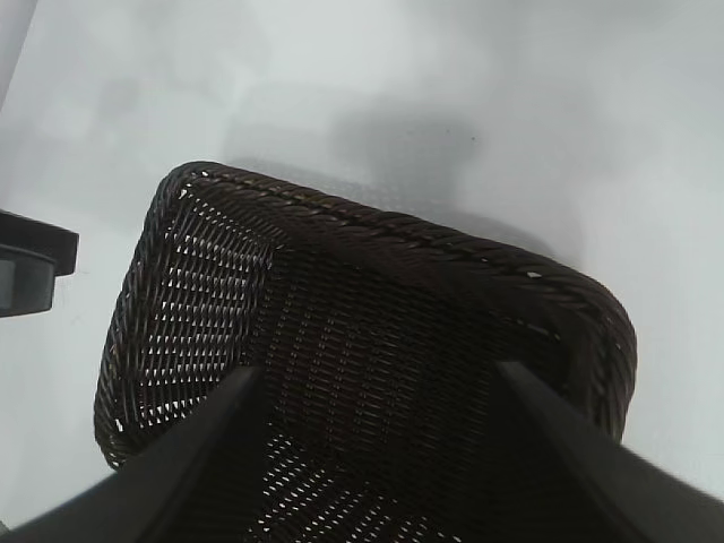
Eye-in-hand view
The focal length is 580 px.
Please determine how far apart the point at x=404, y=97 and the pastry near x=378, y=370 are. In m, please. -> 0.182 m
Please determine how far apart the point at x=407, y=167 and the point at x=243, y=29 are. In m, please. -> 0.203 m
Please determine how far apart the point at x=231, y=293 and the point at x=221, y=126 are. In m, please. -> 0.145 m
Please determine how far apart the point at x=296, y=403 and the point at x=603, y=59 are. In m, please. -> 0.281 m
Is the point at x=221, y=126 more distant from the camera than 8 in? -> yes
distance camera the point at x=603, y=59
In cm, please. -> 33.5 cm
